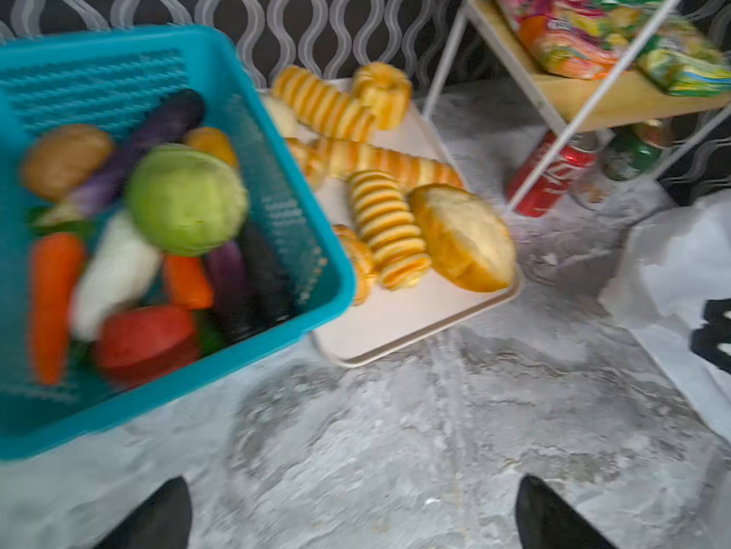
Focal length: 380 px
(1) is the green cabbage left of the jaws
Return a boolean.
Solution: True
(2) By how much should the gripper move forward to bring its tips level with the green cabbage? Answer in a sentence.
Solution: Along where the gripper points, the separation between its tips and the green cabbage is 0.248 meters.
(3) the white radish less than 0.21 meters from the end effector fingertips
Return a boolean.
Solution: False
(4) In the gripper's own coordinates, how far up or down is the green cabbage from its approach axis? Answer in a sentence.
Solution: The TCP, moving up or down in the tool frame to center on the green cabbage, needs to go 0.009 meters up.
